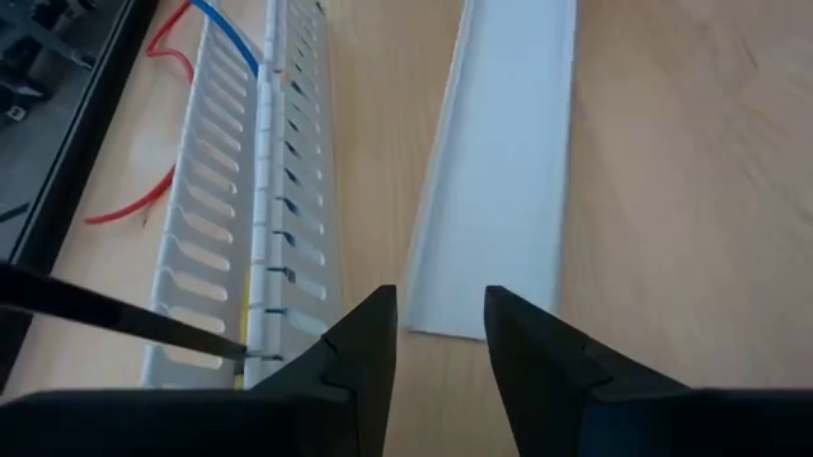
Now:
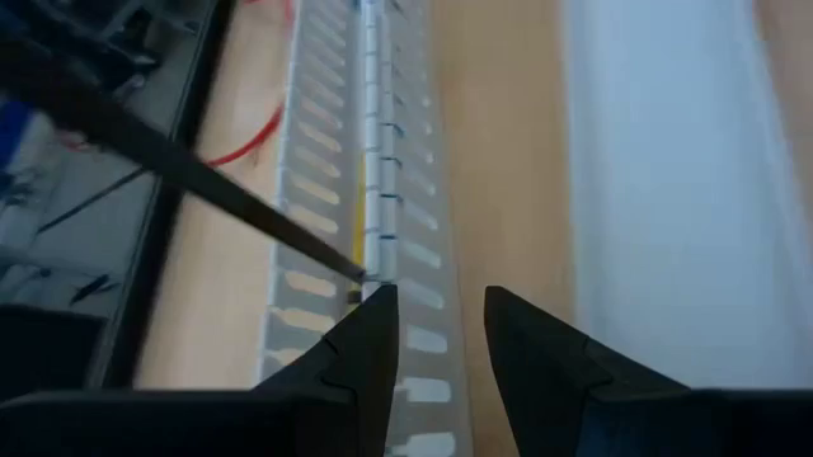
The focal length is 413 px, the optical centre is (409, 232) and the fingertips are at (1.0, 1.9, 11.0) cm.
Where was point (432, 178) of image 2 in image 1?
[322, 248]
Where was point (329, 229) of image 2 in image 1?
[218, 297]
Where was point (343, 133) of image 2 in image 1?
[238, 199]
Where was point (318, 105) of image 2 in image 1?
[211, 170]
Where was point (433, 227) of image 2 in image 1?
[322, 297]
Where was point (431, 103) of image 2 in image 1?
[326, 173]
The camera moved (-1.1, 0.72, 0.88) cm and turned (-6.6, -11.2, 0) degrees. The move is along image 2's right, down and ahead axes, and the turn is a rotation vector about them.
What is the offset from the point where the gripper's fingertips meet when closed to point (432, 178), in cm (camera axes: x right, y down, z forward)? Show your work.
Same point in image 1: (322, 248)
Lens distortion: small
Corrected for the turn = (322, 248) rotated by (6.6, 11.2, 0) degrees = (404, 200)
Shift in x = 404 − 432 = -28 px
Pixels from centre = 404 − 409 = -5 px
Depth = (focal length × move right − pixels from centre × move ahead) ÷ shift = (413 × (-1.1) − (-5) × 0.88) ÷ (-28) = (-454.3 − (-4.4)) ÷ (-28) = -449.9 ÷ (-28) = 16.1 cm
Right of the camera = (x − centre x) × depth ÷ focal length = (432 − 409) × 16.1 ÷ 413 = 0.9 cm
Down from the camera = (y − centre y) × depth ÷ focal length = (178 − 232) × 16.1 ÷ 413 = -2.1 cm
Offset = (right, down, depth) − fingertips = (0.9, -2.1, 16.1) − (1.0, 1.9, 11.0) = (-0.1, -4.0, 5.1) cm
Is that point where the fingertips would close? no
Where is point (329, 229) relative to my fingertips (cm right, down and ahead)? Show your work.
Same point in image 1: (218, 297)
Lens distortion: small, but the point shifts too little to triangulate reliably
Depth ≈ 17.6 cm
Right of the camera = (x − centre x) × depth ÷ focal length = (329 − 409) × 17.6 ÷ 413 = -3.4 cm
Down from the camera = (y − centre y) × depth ÷ focal length = (229 − 232) × 17.6 ÷ 413 = -0.1 cm
Offset = (right, down, depth) − fingertips = (-3.4, -0.1, 17.6) − (1.0, 1.9, 11.0) = (-4.4, -2.0, 6.6) cm
Is that point where the fingertips would close? no
